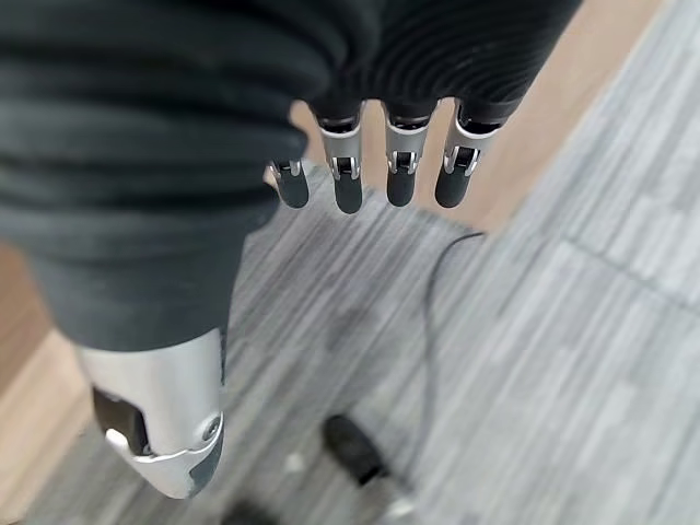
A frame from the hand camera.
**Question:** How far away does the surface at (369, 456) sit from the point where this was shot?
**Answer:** 21.1 inches

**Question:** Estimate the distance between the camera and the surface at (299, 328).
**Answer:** 24.2 inches

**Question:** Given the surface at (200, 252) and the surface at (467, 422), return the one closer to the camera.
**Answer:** the surface at (200, 252)

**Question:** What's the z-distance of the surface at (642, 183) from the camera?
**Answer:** 25.0 inches

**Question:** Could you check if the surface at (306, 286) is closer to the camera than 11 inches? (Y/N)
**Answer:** N

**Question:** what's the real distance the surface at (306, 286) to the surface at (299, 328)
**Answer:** 3.1 inches

